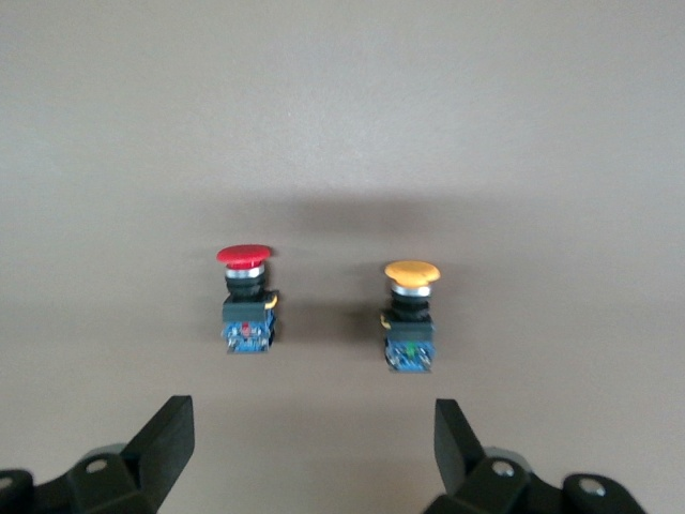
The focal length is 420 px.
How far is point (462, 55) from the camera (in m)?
0.292
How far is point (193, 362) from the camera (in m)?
0.346
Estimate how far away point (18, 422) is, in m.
0.362
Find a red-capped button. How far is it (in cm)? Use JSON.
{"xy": [241, 256], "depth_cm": 29.9}
